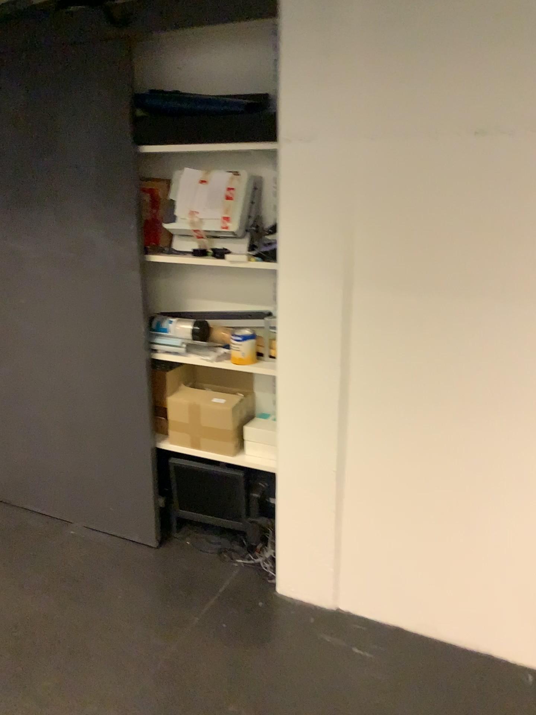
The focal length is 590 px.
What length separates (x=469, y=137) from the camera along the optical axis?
1.63 meters

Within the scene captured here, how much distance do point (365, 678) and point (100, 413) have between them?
1440 mm

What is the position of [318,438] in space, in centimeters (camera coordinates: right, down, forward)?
(18, 31, 204)

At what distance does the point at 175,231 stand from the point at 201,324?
41 cm

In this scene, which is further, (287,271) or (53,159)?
(53,159)

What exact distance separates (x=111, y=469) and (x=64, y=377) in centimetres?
45

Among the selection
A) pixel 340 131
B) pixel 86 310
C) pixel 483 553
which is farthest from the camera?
pixel 86 310

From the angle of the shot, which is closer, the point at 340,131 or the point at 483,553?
the point at 340,131

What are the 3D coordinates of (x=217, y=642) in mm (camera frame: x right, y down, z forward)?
(-170, 1016, 2057)

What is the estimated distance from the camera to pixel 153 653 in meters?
2.01

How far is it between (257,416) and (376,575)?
738 mm

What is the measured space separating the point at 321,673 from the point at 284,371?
39.0 inches

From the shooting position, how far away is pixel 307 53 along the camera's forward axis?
5.72ft

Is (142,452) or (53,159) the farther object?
(142,452)

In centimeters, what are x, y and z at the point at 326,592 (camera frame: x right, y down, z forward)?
(22, 90, 220)

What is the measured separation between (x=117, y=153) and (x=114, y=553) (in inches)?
65.3

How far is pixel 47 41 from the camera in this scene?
217 cm

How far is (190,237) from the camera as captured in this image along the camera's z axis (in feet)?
7.40

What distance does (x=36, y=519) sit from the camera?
2830 mm

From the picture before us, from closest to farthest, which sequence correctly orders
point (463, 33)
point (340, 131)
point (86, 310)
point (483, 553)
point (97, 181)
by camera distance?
point (463, 33), point (340, 131), point (483, 553), point (97, 181), point (86, 310)

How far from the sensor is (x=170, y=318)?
2.60 m

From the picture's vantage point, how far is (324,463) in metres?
2.06

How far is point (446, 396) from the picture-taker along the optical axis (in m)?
1.84
